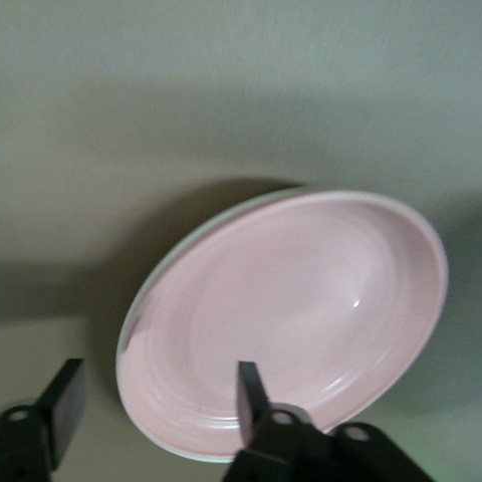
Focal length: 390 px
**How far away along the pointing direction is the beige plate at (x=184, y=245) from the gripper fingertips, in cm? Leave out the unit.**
2.6

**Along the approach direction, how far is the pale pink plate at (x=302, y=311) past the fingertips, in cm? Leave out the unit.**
7.3

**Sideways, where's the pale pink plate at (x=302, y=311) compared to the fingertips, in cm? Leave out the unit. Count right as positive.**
+8.1

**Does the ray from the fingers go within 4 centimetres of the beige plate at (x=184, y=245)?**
No

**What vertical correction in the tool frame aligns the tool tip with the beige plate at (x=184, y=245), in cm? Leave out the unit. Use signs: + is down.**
-6.0

